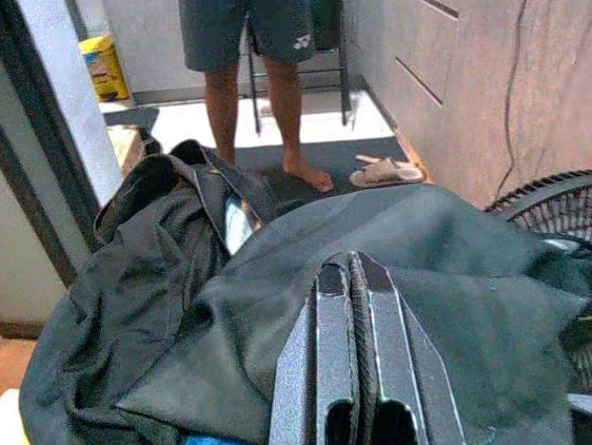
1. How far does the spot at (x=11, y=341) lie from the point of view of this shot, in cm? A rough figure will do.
about 99cm
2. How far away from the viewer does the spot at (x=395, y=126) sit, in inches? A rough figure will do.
about 64in
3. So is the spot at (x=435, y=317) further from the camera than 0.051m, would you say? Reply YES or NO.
YES
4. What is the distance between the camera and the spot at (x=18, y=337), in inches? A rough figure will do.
about 39in
